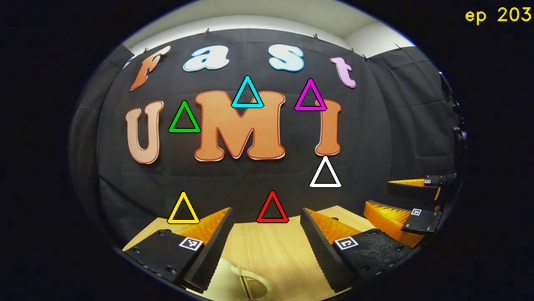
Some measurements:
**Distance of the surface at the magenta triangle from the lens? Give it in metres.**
0.572

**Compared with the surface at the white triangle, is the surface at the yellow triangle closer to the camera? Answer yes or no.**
Yes.

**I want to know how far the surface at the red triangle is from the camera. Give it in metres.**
0.625

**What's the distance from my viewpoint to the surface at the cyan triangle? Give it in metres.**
0.525

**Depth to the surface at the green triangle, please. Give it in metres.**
0.479

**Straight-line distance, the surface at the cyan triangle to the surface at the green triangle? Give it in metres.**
0.306

